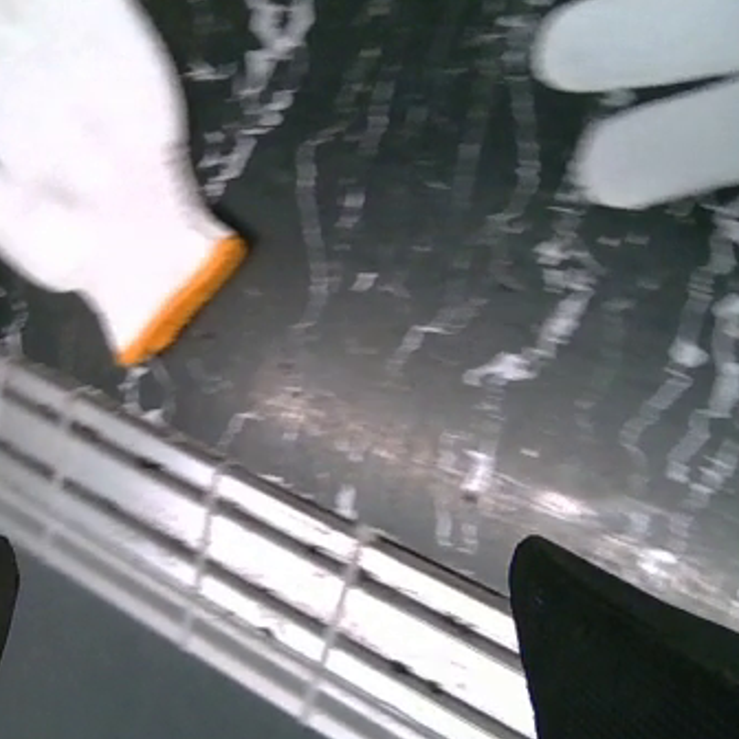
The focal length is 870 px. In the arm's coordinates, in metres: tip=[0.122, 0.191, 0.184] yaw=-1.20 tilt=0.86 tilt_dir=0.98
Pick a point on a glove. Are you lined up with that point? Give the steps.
Glove: pixel (67, 168)
Spot straight below the gripper: (555, 420)
Error right in the image ≈ -0.213 m
Error up in the image ≈ 0.093 m
Image right, in the arm's axes = (cos(yaw), sin(yaw)) = (cos(-1.20), sin(-1.20)) = (0.362, -0.932)
Image up, in the arm's axes = (-sin(yaw), cos(yaw)) = (0.932, 0.362)
Move = error right · image right + error up · image up = -0.213 · (0.362, -0.932) + 0.093 · (0.932, 0.362) = (0.010, 0.232) m
New position = tip + move = (0.122, 0.191) + (0.010, 0.232) = (0.132, 0.423) m
Length of the move = √(0.010² + 0.232²) = 0.232 m
Lined up (within 0.02 m)? 0.232 ≥ 0.02, so no
